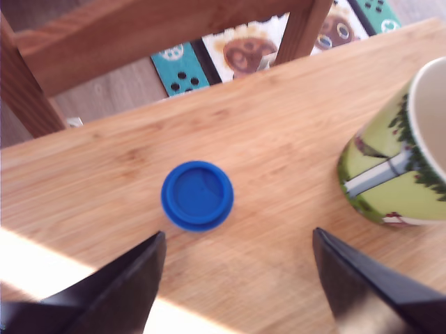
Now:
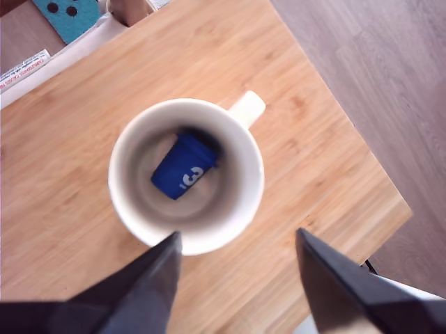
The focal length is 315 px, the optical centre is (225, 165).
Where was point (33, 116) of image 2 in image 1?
[258, 90]
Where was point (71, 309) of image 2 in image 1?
on the gripper
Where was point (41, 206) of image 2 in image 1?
[250, 170]
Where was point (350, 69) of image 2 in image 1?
hidden
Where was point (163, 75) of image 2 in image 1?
[373, 84]
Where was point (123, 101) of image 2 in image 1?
[336, 97]
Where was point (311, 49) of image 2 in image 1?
hidden
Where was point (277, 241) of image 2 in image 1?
out of view
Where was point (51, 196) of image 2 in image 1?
[260, 163]
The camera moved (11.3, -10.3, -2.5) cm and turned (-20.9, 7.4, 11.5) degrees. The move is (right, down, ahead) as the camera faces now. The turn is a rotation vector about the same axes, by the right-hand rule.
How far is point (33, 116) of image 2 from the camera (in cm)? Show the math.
In image 1: (258, 90)
Lens distortion: small
Corrected for the turn = (258, 90) rotated by (20.9, -7.4, -11.5) degrees = (188, -51)
Disparity in y = -51 - 116 = -167 px
Pixels from centre = -51 - 165 = -216 px
Depth = (focal length · move down - pixels from centre · move ahead) / disparity = (315 · (-10.3) - (-216) · (-2.5)) / (-167) = (-3244.5 - 540) / (-167) = -3784.5 / (-167) = 22.7 cm
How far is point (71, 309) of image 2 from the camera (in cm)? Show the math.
In image 1: it moves with the camera, so can't triangulate
Depth by eye ≈ 6.1 cm
